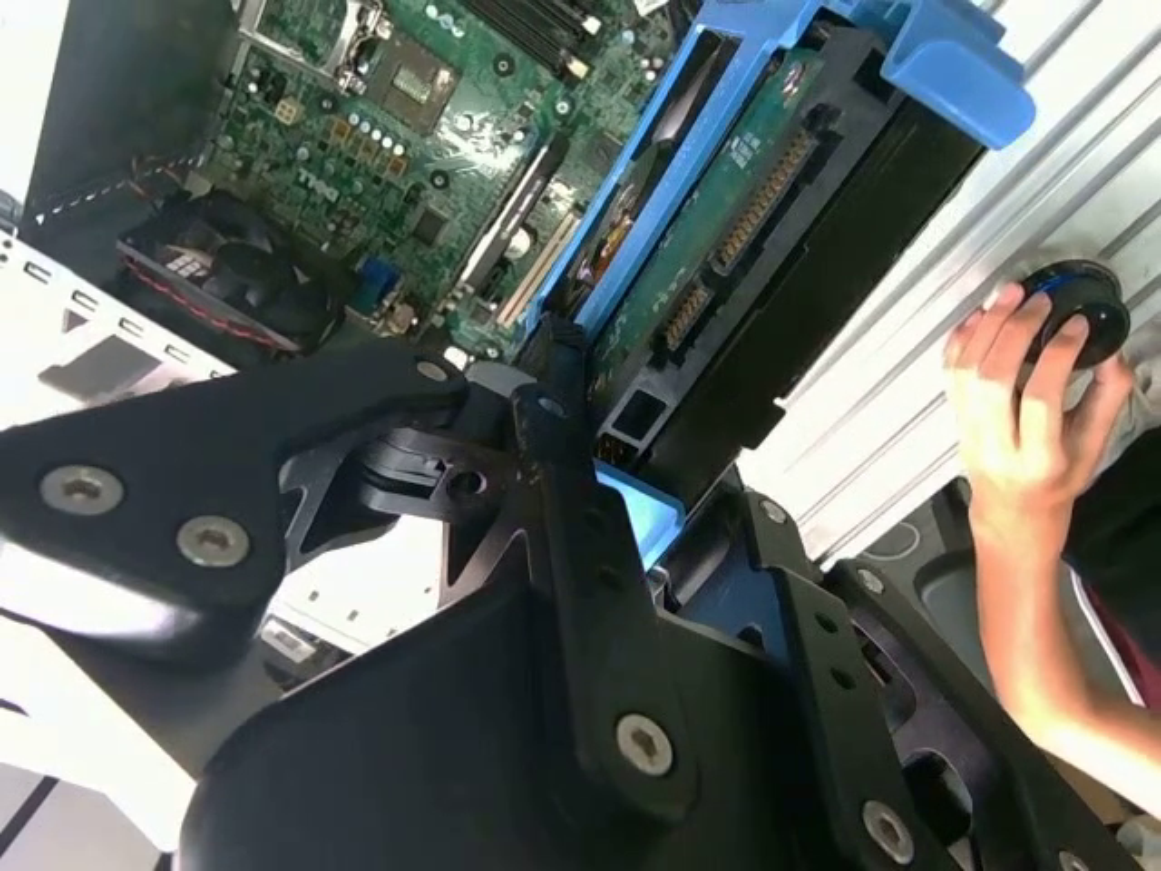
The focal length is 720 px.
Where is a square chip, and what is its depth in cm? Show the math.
Pixel: (412, 82)
Endpoints: (376, 64), (446, 103)
Size in pixels = √((446 - 376)² + (103 - 64)²) = 80 px
Real size ≈ 4.3 cm
Depth = focal length · real size / size in pixels = 720 · 4.3 / 80 = 38.7 cm
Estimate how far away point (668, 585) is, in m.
0.128
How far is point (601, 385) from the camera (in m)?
0.134
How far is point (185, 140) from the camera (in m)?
0.413
